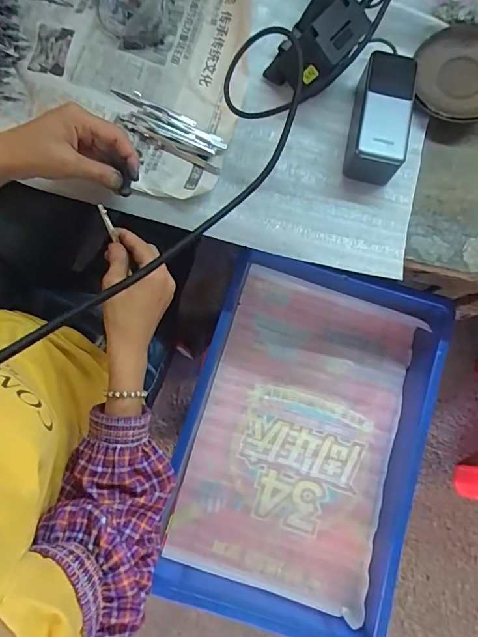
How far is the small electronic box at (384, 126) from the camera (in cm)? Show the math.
Endpoints: (392, 53), (371, 183)
True size: about 14.6 cm
Apparent size = sqrt((392 - 371)^2 + (183 - 53)^2) = 132 px
Focal length: about 430 px
Distance = focal length * true size / apparent size = 430 * 14.6 / 132 = 47.6 cm
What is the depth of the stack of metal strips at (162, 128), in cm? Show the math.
Endpoints: (110, 92), (225, 150)
True size: about 14.2 cm
Apparent size = sqrt((225 - 110)^2 + (150 - 92)^2) = 129 px
Distance = focal length * true size / apparent size = 430 * 14.2 / 129 = 47.3 cm
